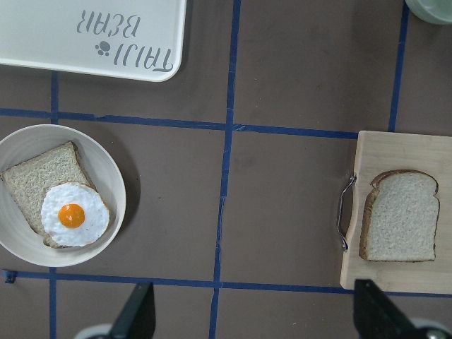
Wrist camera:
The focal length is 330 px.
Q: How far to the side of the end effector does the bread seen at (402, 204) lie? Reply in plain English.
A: To be in line with the bread seen at (402, 204), the fingertips should slide 23.8 cm to the right.
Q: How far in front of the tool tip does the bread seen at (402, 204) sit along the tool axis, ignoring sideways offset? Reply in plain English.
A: Along the tool axis, the bread seen at (402, 204) sits beyond the tool tip by 30.9 cm.
